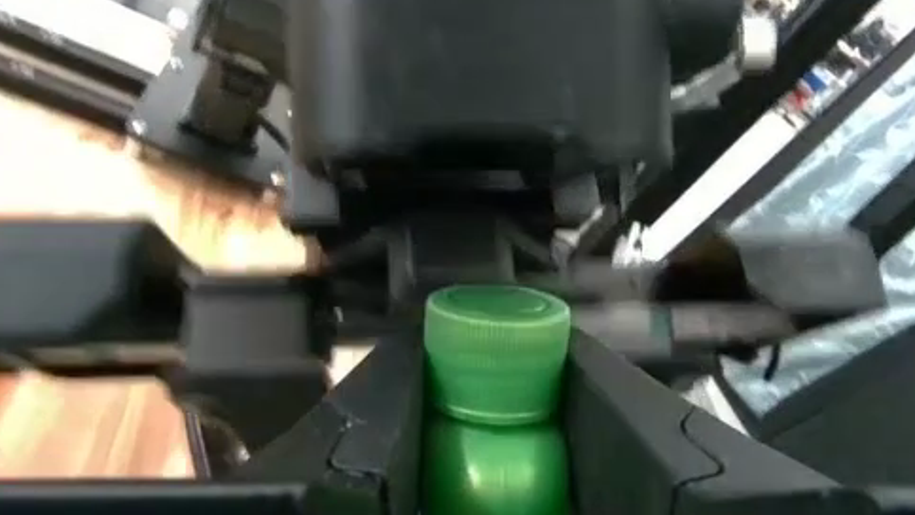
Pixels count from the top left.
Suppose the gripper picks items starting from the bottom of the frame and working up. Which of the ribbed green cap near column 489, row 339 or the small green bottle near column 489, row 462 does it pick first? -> the small green bottle
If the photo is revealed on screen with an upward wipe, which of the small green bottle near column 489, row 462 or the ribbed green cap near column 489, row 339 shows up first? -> the small green bottle
